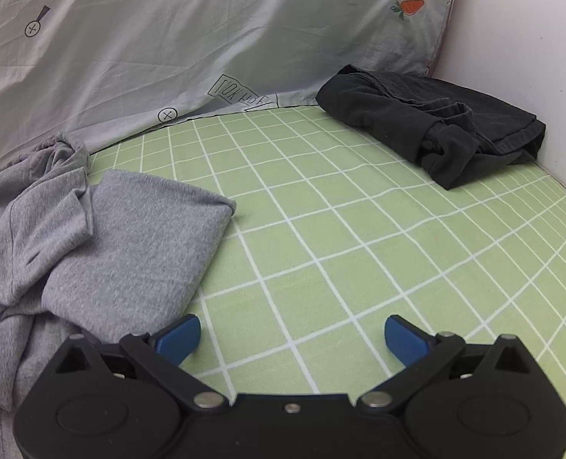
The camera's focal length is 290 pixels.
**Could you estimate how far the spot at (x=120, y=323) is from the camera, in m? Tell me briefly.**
From the lens, the spot at (x=120, y=323) is about 0.119 m away.

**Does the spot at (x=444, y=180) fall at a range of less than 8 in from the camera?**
No.

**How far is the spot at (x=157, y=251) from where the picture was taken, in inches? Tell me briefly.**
Along the camera's viewing axis, the spot at (x=157, y=251) is 6.6 in out.

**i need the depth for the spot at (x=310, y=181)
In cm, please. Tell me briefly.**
The range from the camera to the spot at (x=310, y=181) is 25.9 cm.

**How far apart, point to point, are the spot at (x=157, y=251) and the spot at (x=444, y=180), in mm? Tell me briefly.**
Measured in 3D, the distance from the spot at (x=157, y=251) to the spot at (x=444, y=180) is 262 mm.

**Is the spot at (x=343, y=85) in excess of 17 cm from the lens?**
Yes.

